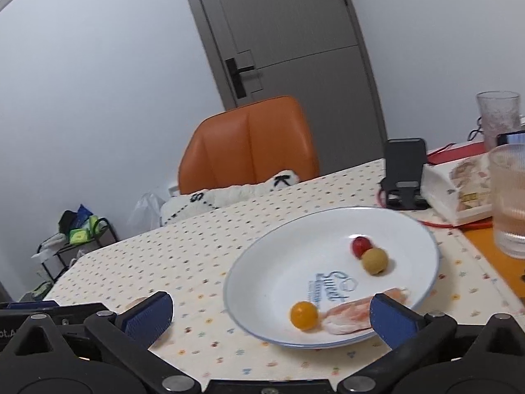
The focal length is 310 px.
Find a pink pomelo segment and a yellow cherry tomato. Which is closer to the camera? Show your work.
Pink pomelo segment: pixel (348, 316), depth: about 22.7 cm
Yellow cherry tomato: pixel (304, 314), depth: about 25.1 cm
Compare the depths: 22.7 < 25.1
Closer to the camera: pink pomelo segment
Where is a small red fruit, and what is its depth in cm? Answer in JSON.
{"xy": [361, 244], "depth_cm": 31.4}
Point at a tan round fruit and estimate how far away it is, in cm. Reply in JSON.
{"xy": [375, 260], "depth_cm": 28.2}
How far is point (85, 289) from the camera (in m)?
0.473
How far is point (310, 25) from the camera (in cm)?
146.3
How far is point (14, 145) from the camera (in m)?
1.612
